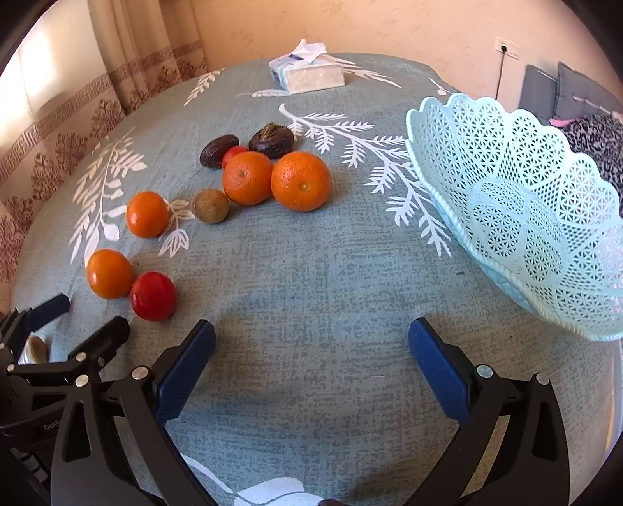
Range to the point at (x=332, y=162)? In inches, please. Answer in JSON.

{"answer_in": 7.4}

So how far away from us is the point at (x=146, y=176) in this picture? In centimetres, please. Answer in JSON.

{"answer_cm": 22.4}

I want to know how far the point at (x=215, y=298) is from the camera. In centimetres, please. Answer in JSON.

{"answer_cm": 12.8}

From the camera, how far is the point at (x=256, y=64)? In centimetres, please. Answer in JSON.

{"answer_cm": 40.3}

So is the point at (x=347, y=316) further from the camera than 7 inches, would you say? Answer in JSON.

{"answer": false}

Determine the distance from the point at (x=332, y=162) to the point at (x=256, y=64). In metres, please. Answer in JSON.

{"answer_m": 0.436}

